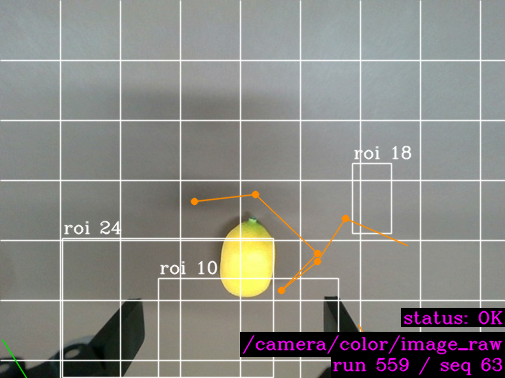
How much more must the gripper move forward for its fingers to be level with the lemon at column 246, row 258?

147 mm

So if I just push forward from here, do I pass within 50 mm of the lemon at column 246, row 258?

yes

